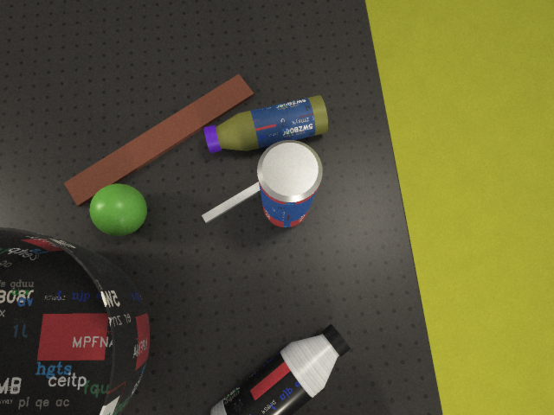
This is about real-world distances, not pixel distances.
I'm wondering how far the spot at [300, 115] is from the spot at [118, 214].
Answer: 220 mm.
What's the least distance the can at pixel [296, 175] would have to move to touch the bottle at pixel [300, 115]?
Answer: 44 mm.
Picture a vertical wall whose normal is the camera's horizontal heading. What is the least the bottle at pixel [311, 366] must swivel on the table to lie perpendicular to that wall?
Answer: 52 deg.
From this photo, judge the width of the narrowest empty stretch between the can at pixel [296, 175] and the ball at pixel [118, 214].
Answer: 127 mm.
